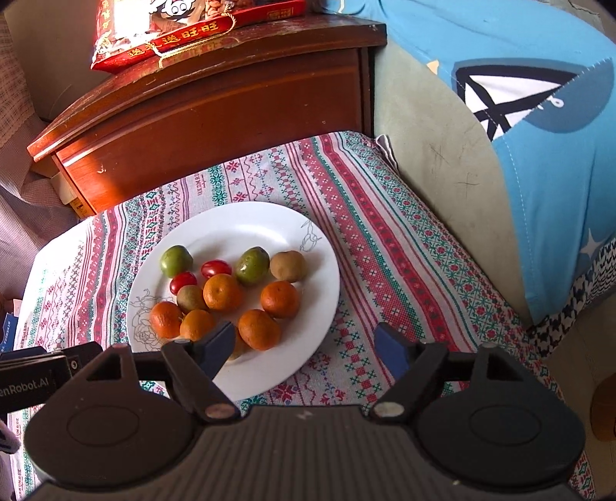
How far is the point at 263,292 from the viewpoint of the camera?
221mm

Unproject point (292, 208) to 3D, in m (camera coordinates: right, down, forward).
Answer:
(-0.012, -0.055, 0.307)

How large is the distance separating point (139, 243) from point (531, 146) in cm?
39.4

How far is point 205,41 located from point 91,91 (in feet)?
0.751

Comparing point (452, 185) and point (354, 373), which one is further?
point (452, 185)

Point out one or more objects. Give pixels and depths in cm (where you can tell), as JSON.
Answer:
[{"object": "wooden cabinet", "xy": [216, 108], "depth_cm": 30.3}, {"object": "white plate", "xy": [239, 223], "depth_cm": 29.5}, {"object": "blue cushion", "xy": [539, 115]}, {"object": "red snack bag", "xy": [184, 34], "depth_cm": 35.4}]

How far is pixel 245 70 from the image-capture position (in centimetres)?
27.3

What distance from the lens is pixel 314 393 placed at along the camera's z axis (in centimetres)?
19.4

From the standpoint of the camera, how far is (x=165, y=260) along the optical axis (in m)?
0.250

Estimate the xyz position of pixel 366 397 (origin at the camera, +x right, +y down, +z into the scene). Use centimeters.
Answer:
(4.5, 9.9, 18.6)

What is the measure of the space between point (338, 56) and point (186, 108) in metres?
0.193

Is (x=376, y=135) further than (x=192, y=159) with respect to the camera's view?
Yes

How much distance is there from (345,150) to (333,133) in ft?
0.113

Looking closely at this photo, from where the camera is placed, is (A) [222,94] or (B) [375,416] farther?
(A) [222,94]

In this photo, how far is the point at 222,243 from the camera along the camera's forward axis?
28.6 centimetres

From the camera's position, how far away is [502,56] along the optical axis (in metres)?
0.118

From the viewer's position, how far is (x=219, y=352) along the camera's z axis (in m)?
0.111

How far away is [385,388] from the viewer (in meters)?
0.186
